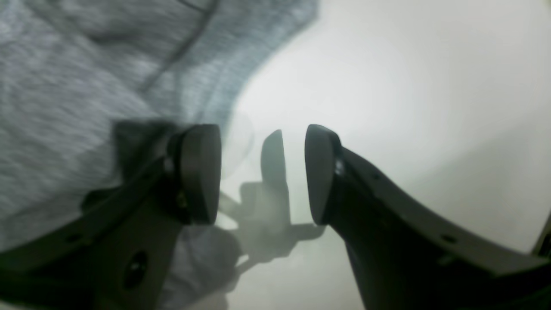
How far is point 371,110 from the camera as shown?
159 mm

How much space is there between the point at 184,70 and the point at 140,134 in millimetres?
37

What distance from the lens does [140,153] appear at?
113 millimetres

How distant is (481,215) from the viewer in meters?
0.234

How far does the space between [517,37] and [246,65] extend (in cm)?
21.7

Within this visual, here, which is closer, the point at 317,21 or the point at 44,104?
the point at 44,104

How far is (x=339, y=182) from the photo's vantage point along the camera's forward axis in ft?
0.263

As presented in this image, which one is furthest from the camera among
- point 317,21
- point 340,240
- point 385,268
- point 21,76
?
point 340,240

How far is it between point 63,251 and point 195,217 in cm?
4.2

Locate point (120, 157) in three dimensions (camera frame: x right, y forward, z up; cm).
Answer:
(-7.0, 10.6, -0.1)

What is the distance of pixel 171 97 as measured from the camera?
11.7 cm

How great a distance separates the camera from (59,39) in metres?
0.094

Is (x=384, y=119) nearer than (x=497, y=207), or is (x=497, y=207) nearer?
(x=384, y=119)

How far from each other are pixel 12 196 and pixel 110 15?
0.279 ft

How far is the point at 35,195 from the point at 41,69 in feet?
0.170

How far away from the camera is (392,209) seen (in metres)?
0.060

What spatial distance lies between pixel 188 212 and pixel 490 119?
0.247m

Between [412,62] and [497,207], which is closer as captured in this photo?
[412,62]

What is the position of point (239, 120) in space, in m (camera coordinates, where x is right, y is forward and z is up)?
(-0.021, 0.134, 0.020)

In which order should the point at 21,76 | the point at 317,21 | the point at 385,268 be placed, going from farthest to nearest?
the point at 317,21
the point at 21,76
the point at 385,268

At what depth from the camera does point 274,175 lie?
5.94 inches

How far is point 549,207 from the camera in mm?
272

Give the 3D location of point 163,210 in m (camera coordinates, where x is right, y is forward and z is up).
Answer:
(-0.037, 0.078, -0.018)
